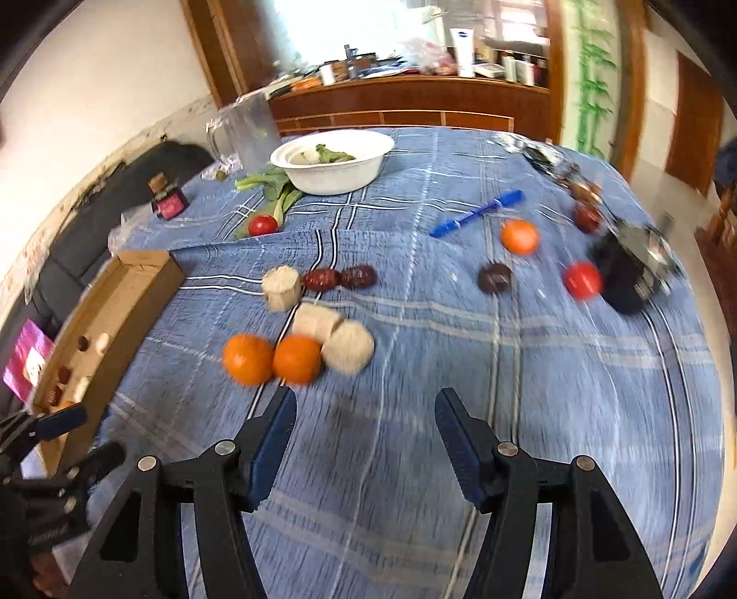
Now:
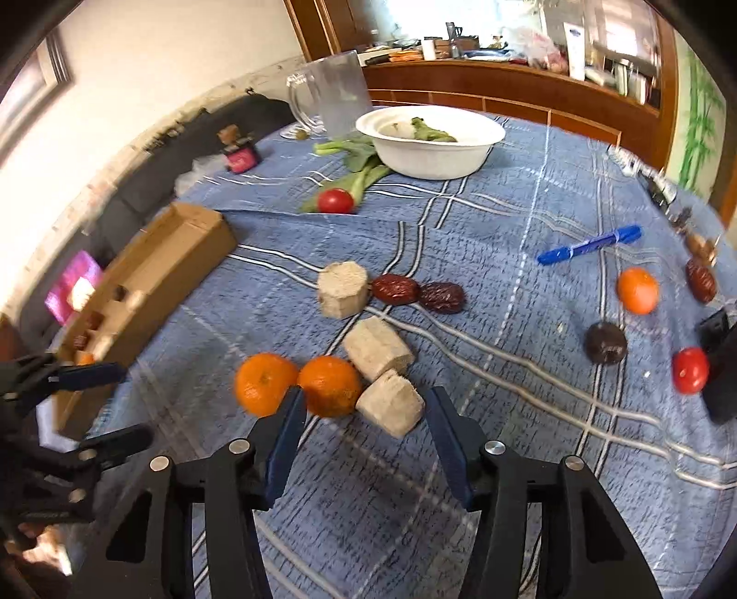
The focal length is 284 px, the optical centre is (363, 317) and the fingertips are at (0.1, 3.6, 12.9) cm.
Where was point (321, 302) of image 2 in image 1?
[267, 300]
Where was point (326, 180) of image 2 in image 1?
[251, 212]
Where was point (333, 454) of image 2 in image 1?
[301, 409]
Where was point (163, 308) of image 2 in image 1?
[130, 344]
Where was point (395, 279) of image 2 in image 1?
[320, 272]
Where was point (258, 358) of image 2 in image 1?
[234, 341]
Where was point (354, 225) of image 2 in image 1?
[281, 241]
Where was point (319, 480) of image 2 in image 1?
[295, 433]
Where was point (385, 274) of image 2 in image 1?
[312, 271]
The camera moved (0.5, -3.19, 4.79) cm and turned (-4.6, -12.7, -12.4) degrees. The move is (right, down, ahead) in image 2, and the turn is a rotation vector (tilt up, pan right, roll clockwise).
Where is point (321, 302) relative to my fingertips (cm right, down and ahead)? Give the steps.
Match in image 1: (267, 300)
Lens distortion: small
With the camera's turn undone = (267, 300) rotated by (4.6, 12.7, 12.4) degrees = (340, 265)
Parallax in y = 265 - 302 = -37 px
Pixels from centre = 265 - 317 = -52 px
Depth = (focal length * move down - pixels from centre * move ahead) / parallax = (284 * (-3.19) - (-52) * 4.79) / (-37) = (-905.96 - (-249.08)) / (-37) = -656.88 / (-37) = 17.8 cm
Right of the camera = (x - centre x) * depth / focal length = (321 - 363) * 17.8 / 284 = -2.6 cm
Down from the camera = (y - centre y) * depth / focal length = (302 - 317) * 17.8 / 284 = -0.9 cm
From the fingertips = (right, down, depth) - fingertips = (-2.6, -0.9, 17.8) - (0.1, 3.6, 12.9) = (-2.7, -4.5, 4.9) cm
Would the fingertips close on that exact spot? no
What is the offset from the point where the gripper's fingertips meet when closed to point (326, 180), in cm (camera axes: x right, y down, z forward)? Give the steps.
Match in image 1: (251, 212)
Lens distortion: too large to triangulate
Estimated depth ~ 30.6 cm
Right of the camera ~ -4.4 cm
Down from the camera ~ -16.2 cm
From the fingertips = (right, down, depth) - fingertips = (-4.4, -16.2, 30.6) - (0.1, 3.6, 12.9) = (-4.5, -19.8, 17.7) cm
Would the fingertips close on that exact spot? no
